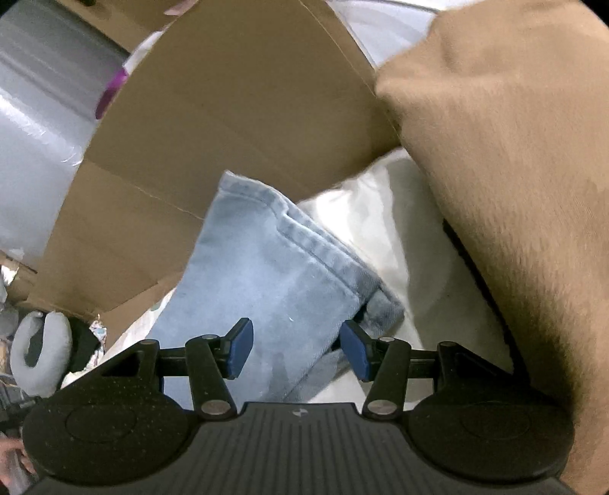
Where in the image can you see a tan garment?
[514,190]

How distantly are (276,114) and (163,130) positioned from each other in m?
0.09

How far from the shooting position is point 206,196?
27.4 cm

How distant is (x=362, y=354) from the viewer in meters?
0.09

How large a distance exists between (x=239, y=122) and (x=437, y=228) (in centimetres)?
16.7

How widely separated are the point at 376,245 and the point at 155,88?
0.20 m

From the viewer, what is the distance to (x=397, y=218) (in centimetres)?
18.3

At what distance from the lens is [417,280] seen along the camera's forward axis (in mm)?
162

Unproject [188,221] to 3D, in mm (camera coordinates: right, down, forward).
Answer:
(-134, -44, 307)

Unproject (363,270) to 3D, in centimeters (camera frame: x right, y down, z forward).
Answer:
(3.7, 0.7, 16.9)

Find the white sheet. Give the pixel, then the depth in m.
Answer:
(400, 236), 0.178 m

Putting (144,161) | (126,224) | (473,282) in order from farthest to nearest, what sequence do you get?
(126,224)
(144,161)
(473,282)

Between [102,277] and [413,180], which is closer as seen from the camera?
[413,180]

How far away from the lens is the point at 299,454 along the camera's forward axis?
0.04 m

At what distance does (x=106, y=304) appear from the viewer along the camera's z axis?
21.79 inches

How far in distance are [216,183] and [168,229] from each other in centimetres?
10.9

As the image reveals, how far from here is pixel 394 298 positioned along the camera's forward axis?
0.16 m

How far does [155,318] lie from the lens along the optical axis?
1.171 ft

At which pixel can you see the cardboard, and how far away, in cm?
(228, 114), 19.4 cm

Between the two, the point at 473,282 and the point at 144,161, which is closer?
the point at 473,282

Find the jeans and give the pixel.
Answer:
(274,274)
